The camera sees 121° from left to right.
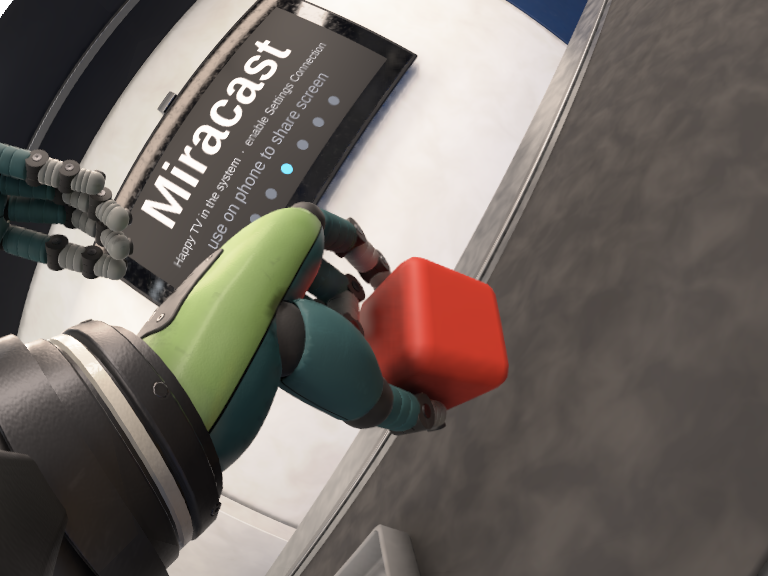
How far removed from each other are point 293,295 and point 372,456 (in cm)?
51.1

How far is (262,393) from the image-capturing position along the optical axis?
0.082 metres

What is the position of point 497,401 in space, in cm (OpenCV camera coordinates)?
(11.6, 11.6, 34.7)

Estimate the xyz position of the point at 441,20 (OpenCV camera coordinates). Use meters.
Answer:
(0.459, -2.134, 2.336)

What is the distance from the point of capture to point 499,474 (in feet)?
0.912

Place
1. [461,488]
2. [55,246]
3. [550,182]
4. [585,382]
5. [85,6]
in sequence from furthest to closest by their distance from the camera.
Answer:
[85,6] > [550,182] > [461,488] > [585,382] > [55,246]

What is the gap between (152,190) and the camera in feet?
6.539

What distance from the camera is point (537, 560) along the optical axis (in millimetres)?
183

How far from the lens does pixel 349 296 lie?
6.84 inches

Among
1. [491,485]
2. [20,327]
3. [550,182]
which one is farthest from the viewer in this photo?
[20,327]

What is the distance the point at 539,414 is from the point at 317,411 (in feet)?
7.469

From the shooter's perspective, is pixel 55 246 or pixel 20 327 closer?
pixel 55 246

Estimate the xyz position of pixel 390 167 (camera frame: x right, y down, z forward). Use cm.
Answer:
(4.3, -80.5, 234.2)

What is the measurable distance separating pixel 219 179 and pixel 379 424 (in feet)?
7.575

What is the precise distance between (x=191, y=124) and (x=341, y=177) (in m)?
1.096

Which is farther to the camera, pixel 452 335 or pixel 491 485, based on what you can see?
pixel 491 485

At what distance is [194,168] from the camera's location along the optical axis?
2031 mm

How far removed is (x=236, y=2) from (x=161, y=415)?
3.253 m

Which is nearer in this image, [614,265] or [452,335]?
[452,335]

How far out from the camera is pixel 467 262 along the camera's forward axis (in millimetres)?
697

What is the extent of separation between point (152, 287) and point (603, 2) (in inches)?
102.20

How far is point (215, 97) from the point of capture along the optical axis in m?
2.019

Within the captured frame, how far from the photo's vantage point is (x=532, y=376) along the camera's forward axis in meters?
0.317
